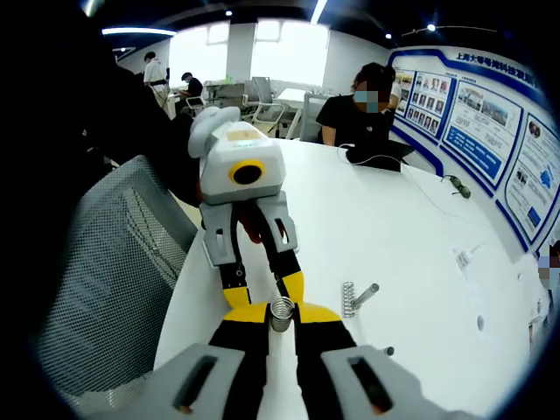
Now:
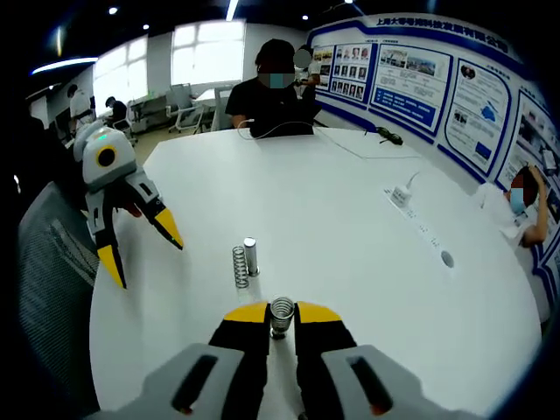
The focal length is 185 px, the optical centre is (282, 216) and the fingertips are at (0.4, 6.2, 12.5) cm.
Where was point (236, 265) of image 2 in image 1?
[343, 296]
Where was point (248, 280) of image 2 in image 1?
[352, 311]
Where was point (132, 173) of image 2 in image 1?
[269, 198]
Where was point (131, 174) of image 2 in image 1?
[268, 199]
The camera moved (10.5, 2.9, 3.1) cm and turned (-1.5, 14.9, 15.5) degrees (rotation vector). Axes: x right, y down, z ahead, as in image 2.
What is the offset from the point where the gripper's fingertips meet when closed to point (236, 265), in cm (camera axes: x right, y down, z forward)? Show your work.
In image 1: (343, 296)
Lens distortion: too large to triangulate
Depth by eye ≈ 21.7 cm
Right of the camera ≈ -5.7 cm
Down from the camera ≈ 6.0 cm
From the fingertips = (right, down, depth) - fingertips = (-5.7, 6.0, 21.7) - (0.4, 6.2, 12.5) = (-6.1, -0.2, 9.2) cm
Between the fingers? no
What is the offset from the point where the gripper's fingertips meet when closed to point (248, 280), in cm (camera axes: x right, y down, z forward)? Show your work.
In image 1: (352, 311)
Lens distortion: too large to triangulate
Depth by eye ≈ 20.5 cm
Right of the camera ≈ -4.0 cm
Down from the camera ≈ 7.4 cm
From the fingertips = (right, down, depth) - fingertips = (-4.0, 7.4, 20.5) - (0.4, 6.2, 12.5) = (-4.4, 1.2, 8.0) cm
Between the fingers? no
